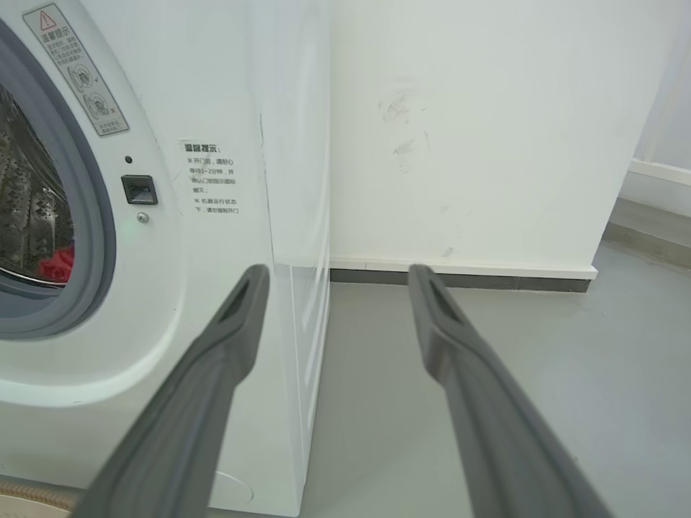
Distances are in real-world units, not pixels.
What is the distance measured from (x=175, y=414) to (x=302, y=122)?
333 millimetres

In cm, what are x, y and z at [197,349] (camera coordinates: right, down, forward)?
(-3.3, 2.0, 7.9)

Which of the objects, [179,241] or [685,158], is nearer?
[179,241]

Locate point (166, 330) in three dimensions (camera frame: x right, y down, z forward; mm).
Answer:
(-161, 64, 314)

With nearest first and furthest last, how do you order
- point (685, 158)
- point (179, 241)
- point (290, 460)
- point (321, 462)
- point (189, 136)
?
1. point (189, 136)
2. point (179, 241)
3. point (290, 460)
4. point (321, 462)
5. point (685, 158)

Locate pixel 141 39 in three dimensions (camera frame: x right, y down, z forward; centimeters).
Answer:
(-11.4, -12.2, 19.0)

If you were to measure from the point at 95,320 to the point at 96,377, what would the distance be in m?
0.082

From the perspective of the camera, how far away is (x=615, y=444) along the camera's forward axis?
609mm

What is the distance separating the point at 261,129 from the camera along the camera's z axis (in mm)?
216

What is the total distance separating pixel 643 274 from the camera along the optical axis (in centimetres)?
105.2

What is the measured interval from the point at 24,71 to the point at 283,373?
29.8cm

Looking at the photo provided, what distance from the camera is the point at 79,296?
0.313m

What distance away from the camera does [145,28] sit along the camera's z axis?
0.187m

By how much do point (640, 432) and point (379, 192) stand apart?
689mm

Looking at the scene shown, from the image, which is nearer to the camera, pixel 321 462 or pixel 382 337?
pixel 321 462

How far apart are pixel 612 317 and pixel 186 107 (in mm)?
1047

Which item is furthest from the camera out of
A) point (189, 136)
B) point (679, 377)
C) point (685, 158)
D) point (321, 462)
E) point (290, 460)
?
point (685, 158)

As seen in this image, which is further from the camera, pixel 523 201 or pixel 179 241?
pixel 523 201

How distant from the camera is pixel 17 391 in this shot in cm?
38.5

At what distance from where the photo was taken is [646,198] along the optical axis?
4.299 ft

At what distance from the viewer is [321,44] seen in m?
0.498

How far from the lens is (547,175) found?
32.58 inches

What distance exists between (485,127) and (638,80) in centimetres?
31.0
